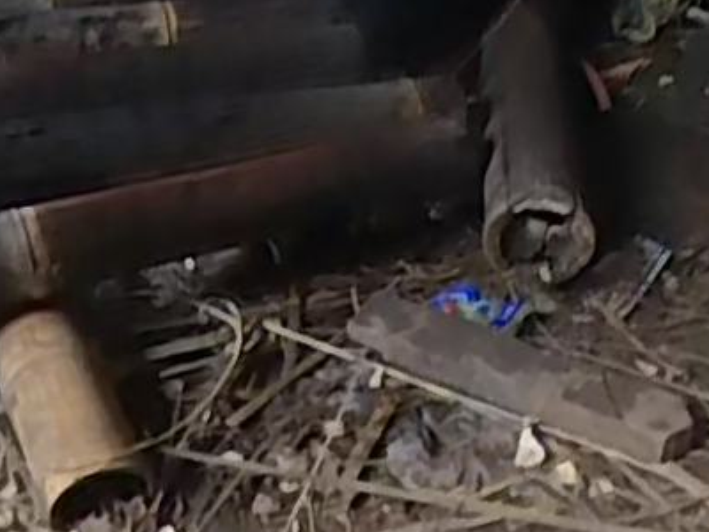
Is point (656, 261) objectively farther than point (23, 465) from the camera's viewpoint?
Yes

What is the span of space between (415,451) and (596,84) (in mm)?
612

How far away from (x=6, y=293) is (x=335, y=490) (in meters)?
0.287

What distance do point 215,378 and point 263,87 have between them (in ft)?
0.945

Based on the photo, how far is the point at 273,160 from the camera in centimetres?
98.5

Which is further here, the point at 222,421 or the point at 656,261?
the point at 656,261

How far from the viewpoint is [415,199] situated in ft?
3.605

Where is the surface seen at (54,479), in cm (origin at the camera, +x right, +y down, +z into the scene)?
(-20.4, 14.5, 78.1)

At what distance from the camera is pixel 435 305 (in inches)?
40.00

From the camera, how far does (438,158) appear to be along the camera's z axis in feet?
3.519

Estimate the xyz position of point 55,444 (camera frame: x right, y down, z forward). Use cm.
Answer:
(-20.6, 12.3, 79.5)

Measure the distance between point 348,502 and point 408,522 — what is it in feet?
0.156

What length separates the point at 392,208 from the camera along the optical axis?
1.082 meters

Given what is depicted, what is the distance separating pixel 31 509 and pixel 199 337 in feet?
0.733

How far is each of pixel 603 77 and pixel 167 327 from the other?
2.084 ft

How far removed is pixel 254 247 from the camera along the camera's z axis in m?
1.000

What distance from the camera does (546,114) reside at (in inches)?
45.19

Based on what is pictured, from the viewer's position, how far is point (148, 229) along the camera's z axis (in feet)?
3.050

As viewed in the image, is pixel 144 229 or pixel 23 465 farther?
pixel 144 229

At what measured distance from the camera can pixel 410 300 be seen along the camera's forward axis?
1013mm

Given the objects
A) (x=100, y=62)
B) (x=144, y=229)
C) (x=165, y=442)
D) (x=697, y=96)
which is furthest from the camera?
(x=697, y=96)

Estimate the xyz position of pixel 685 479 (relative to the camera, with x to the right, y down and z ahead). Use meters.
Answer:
(0.254, 0.164, 0.859)

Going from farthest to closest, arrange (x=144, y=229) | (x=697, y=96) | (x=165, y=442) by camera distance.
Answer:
1. (x=697, y=96)
2. (x=144, y=229)
3. (x=165, y=442)
